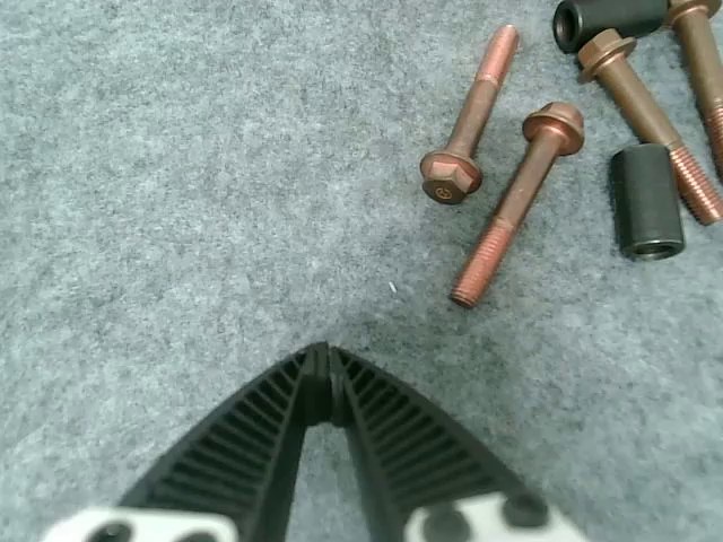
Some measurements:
Seen from the camera, pixel x=308, y=481 lies at a depth of 0.13 m.
Pixel x=702, y=339 sits 0.15 m from the camera.
Of pixel x=45, y=60 and pixel x=680, y=51, the one farther from the camera is pixel x=680, y=51.
From the look of it, pixel x=199, y=225 is 0.13 m from the camera.
